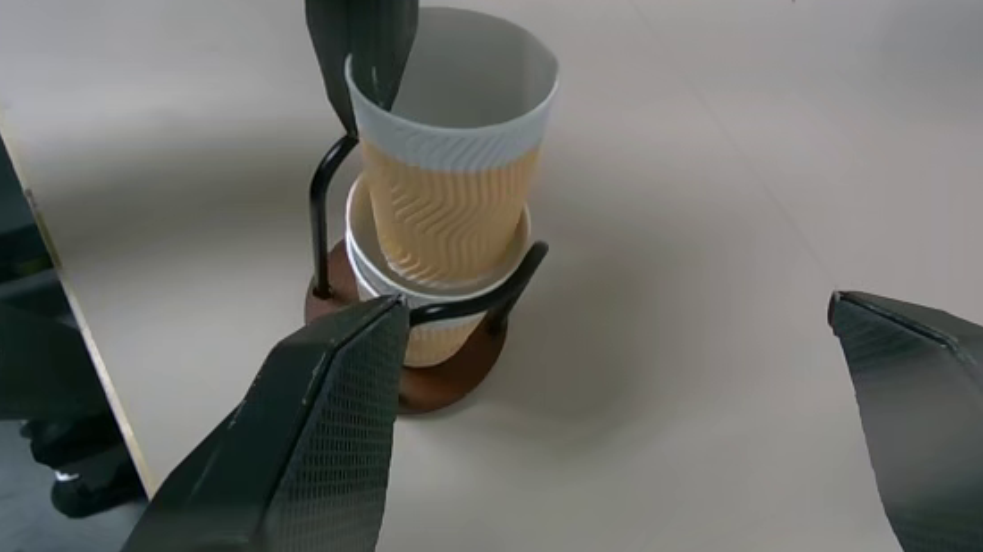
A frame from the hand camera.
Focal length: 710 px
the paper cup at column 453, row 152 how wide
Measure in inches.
2.3

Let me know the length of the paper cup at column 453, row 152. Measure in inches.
3.8

